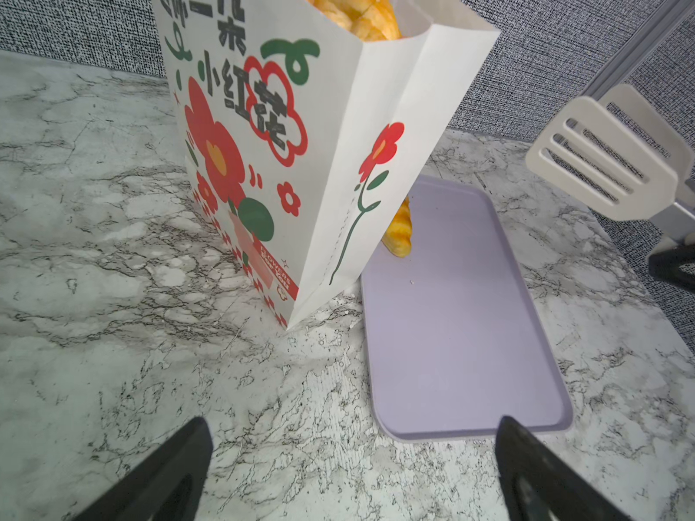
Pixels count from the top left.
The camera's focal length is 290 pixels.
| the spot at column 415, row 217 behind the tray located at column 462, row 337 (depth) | 90 millimetres |
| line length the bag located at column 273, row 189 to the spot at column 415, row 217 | 309 millimetres |
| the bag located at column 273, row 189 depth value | 199 millimetres |
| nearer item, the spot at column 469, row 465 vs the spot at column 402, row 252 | the spot at column 469, row 465 |
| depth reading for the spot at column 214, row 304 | 309 millimetres |
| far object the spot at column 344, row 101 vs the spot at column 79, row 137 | the spot at column 79, row 137 |
